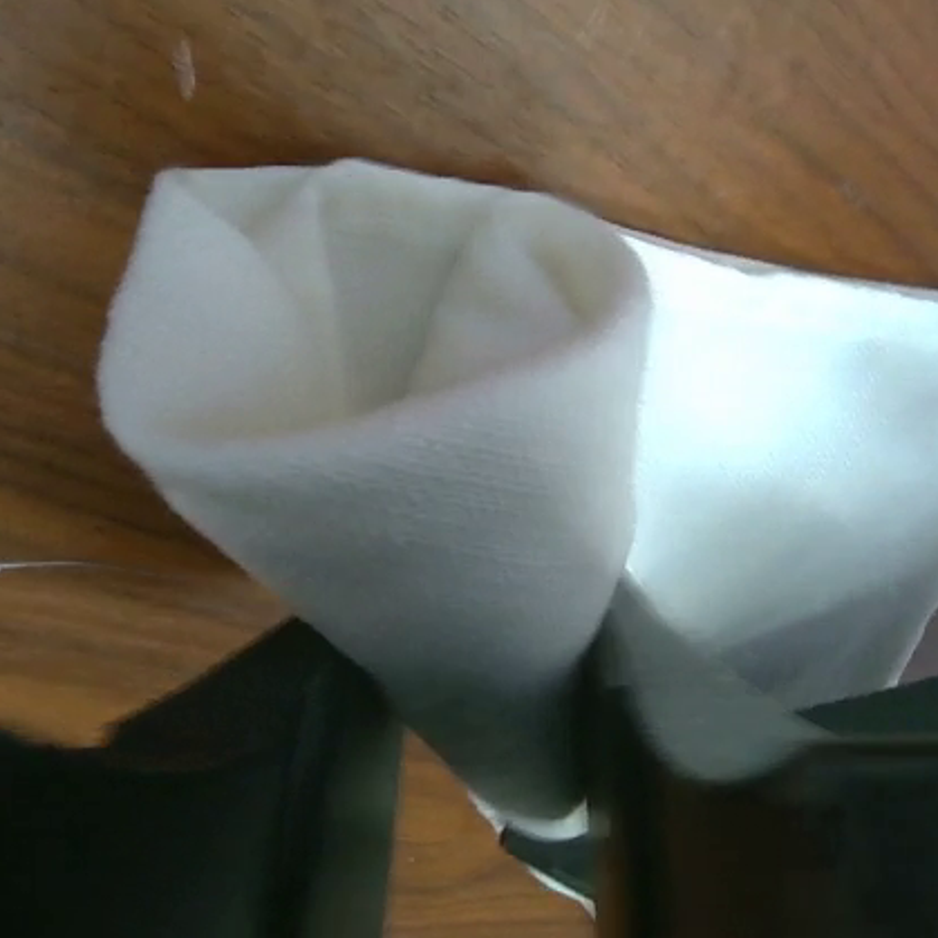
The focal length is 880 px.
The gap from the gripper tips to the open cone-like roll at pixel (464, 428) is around 7.2 cm.
